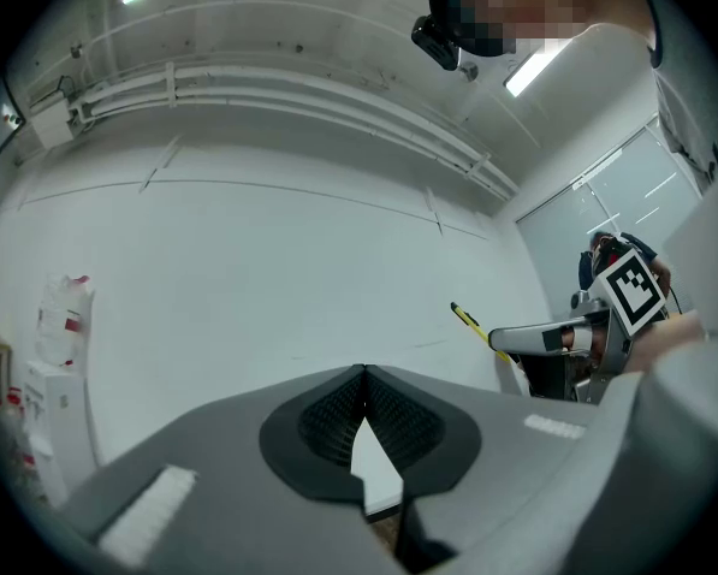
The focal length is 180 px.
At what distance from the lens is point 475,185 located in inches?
91.39

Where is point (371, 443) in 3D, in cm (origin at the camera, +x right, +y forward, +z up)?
(5.4, 70.4, -73.3)

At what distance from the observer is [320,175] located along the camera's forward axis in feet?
4.045

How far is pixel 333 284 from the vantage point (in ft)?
3.256

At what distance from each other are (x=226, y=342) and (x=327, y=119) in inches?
62.67

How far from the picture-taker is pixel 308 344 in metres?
0.843

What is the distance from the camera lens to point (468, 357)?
1188 mm

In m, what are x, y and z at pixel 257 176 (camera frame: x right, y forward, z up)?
(-0.691, 1.023, 0.753)

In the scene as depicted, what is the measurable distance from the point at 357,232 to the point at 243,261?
2.331 ft

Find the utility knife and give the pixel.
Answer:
(469, 322)

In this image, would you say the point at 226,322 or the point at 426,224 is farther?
the point at 426,224

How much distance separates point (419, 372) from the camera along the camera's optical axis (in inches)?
39.58

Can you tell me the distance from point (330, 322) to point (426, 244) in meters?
0.991

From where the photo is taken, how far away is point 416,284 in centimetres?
121.7

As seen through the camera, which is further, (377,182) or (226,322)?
(377,182)

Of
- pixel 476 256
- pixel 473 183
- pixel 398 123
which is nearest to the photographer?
pixel 398 123

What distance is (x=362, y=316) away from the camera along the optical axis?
99.4cm

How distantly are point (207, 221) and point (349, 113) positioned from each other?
1.233 meters
